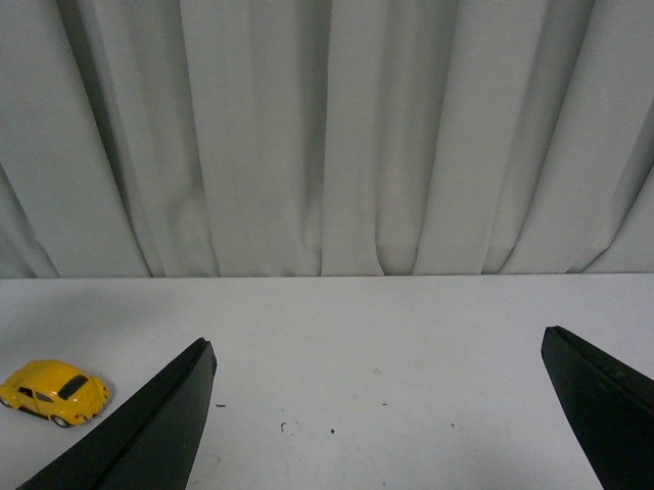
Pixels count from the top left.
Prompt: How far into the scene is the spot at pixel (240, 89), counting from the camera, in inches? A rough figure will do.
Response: 16

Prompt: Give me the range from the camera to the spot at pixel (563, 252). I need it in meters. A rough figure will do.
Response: 0.53

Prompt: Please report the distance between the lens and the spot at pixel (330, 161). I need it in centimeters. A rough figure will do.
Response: 44

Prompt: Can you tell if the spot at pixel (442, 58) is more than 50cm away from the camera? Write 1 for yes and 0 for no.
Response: 0

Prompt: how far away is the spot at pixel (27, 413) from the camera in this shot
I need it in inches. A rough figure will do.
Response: 15

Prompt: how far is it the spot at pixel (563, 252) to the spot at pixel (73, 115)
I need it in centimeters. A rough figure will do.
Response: 61

